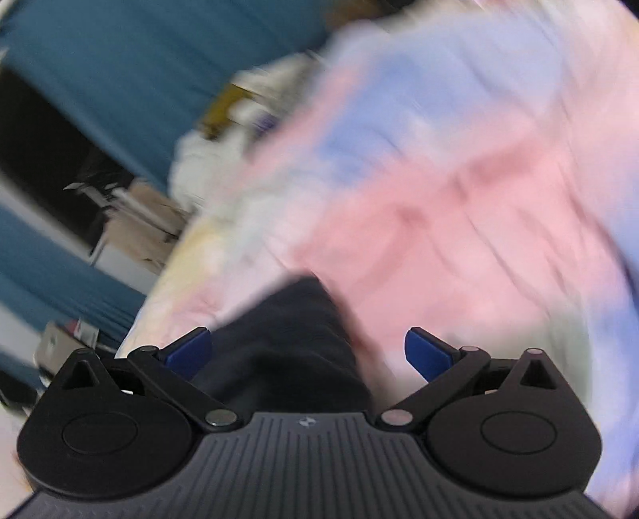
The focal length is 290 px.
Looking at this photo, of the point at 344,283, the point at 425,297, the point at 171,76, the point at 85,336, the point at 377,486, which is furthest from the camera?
the point at 85,336

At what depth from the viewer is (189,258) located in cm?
63.9

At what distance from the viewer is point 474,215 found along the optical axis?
9.42 inches

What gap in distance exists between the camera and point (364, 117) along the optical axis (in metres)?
0.322

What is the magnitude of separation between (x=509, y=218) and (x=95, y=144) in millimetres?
1933

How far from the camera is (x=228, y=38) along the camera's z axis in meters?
1.253

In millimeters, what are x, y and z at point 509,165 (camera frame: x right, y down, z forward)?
(192, -89, 228)

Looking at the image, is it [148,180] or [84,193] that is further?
[148,180]

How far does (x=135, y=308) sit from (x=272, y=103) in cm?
152.6

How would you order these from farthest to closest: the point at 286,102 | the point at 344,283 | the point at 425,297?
the point at 286,102
the point at 344,283
the point at 425,297

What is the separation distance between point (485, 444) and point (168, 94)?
1745 mm

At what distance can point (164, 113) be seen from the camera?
133.6cm

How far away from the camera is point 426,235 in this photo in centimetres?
27.0

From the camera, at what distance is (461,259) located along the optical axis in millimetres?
233

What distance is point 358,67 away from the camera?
0.484m

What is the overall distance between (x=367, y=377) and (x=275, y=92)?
1.151 metres

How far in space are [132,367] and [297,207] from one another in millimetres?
297

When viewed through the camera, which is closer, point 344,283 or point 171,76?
point 344,283

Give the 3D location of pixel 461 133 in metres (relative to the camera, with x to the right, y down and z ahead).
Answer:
(0.160, -0.132, 0.264)

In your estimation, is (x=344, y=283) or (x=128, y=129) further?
(x=128, y=129)

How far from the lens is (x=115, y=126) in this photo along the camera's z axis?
1.237 metres

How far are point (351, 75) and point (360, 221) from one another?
35.8 centimetres

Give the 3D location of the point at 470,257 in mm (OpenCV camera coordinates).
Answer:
(137, -1, 227)
